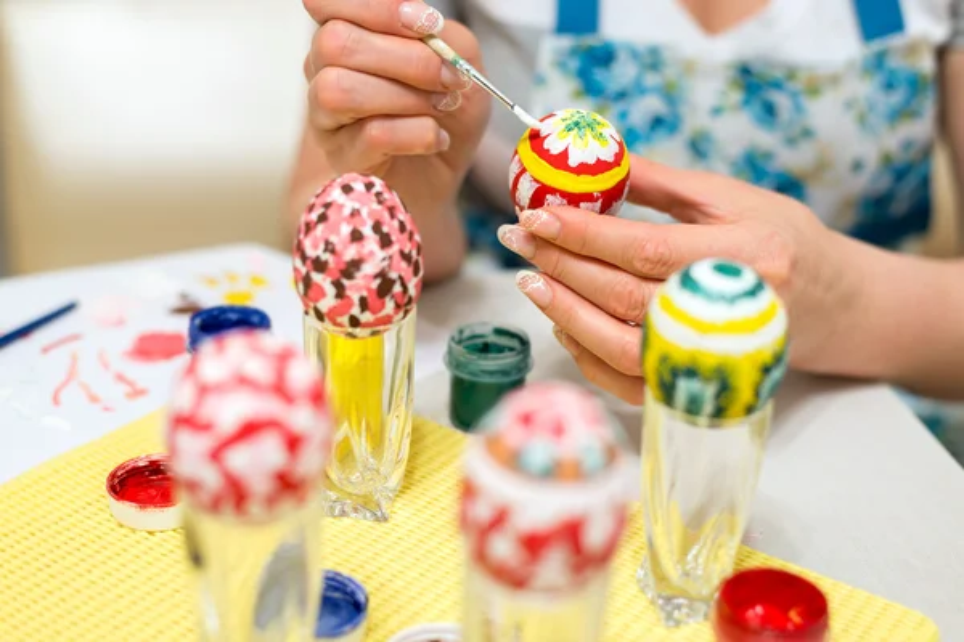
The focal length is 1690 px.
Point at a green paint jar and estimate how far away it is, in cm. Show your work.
Position in the image: (484, 369)
Endpoints: (453, 424), (506, 328)
Apparent size = sqrt((506 - 453)^2 + (424 - 328)^2) = 110 px
Real size: about 4.1 cm
Distance = focal length * real size / apparent size = 1690 * 4.1 / 110 = 63.0 cm
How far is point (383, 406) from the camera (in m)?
0.58
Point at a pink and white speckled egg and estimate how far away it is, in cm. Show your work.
Position in the image: (249, 427)
Endpoints: (245, 519), (253, 331)
Apparent size = sqrt((253 - 245)^2 + (519 - 331)^2) = 188 px
Real size: about 5.0 cm
Distance = focal length * real size / apparent size = 1690 * 5.0 / 188 = 44.9 cm
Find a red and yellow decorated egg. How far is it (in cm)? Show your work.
Position in the image: (571, 164)
Endpoints: (511, 167), (629, 161)
Apparent size = sqrt((629 - 511)^2 + (167 - 161)^2) = 118 px
Real size: about 4.1 cm
Distance = focal length * real size / apparent size = 1690 * 4.1 / 118 = 58.7 cm
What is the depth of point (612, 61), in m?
0.80
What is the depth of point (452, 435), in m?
0.63
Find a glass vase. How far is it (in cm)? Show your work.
Position in the image: (694, 504)
Endpoints: (675, 625), (709, 419)
Apparent size = sqrt((709 - 675)^2 + (625 - 419)^2) = 209 px
Real size: about 6.5 cm
Distance = focal length * real size / apparent size = 1690 * 6.5 / 209 = 52.6 cm
